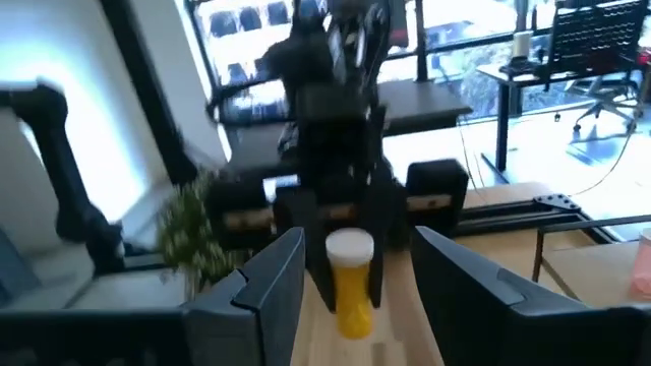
will need to grip the white cap at column 349, row 242, how wide is it
In metres, please. Number only.
Answer: 0.026
